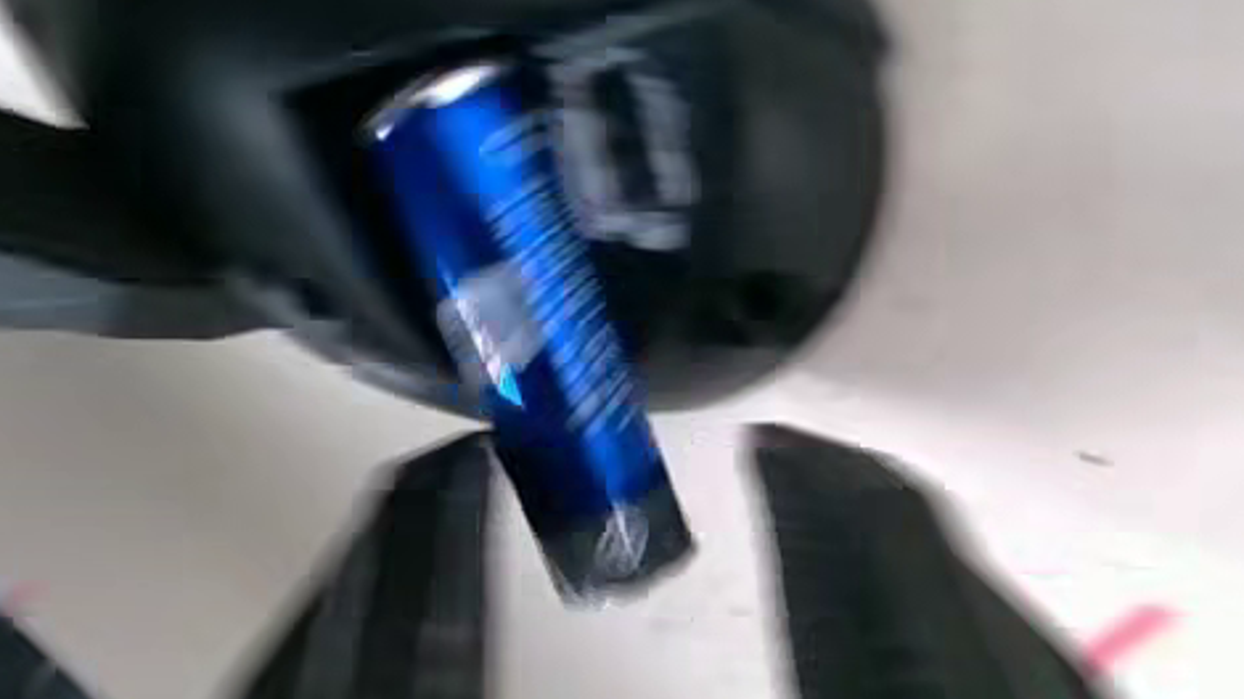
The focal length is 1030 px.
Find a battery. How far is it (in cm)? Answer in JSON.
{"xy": [459, 141], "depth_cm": 8.1}
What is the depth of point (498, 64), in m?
0.079
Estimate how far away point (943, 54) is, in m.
0.091
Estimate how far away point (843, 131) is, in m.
0.082
